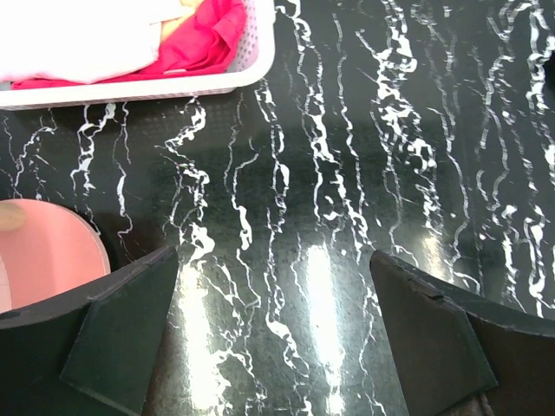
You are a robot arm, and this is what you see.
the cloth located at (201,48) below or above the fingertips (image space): above
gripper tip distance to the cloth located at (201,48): 0.32m
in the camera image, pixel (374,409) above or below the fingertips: below
